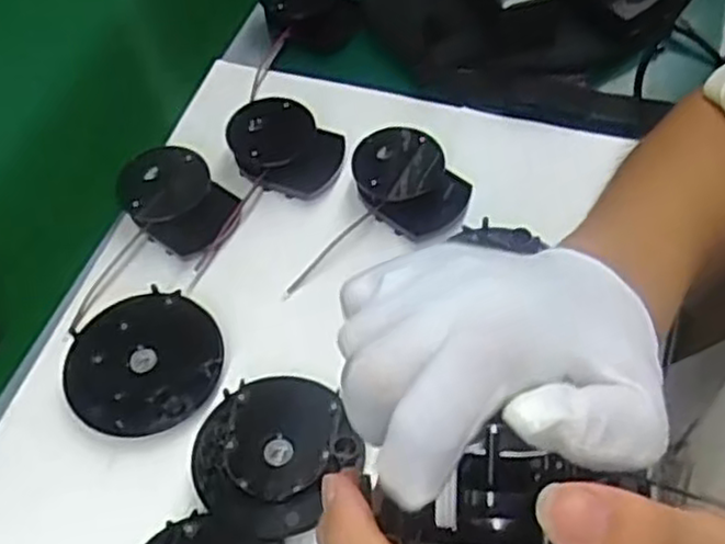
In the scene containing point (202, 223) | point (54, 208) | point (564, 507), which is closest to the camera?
point (564, 507)

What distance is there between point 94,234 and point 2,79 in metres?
0.25

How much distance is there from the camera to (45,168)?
3.394ft

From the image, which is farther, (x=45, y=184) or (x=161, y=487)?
(x=45, y=184)

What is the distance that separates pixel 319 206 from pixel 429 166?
8.5 cm

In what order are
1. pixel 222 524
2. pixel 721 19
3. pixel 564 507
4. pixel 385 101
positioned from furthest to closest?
pixel 721 19
pixel 385 101
pixel 222 524
pixel 564 507

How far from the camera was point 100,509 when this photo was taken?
455mm

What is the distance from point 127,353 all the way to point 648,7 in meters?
0.47

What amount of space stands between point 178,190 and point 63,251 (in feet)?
1.94

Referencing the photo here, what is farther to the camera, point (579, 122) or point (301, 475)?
point (579, 122)

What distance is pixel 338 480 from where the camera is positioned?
23.4cm

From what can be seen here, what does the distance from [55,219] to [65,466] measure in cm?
65.5

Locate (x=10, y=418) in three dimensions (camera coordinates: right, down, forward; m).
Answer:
(-0.208, 0.086, 0.476)

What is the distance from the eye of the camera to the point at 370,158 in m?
0.55

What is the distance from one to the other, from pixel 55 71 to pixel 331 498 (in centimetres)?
92.7

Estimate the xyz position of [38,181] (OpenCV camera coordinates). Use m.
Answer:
(-0.409, -0.115, 1.020)

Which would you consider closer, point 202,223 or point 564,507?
point 564,507

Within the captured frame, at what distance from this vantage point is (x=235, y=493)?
1.434 feet

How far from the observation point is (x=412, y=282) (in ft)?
0.88

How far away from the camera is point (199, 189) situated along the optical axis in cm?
55.1

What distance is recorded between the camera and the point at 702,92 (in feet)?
1.46

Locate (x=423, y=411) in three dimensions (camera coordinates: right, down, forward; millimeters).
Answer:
(16, 36, 204)

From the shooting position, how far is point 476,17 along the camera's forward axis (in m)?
0.63
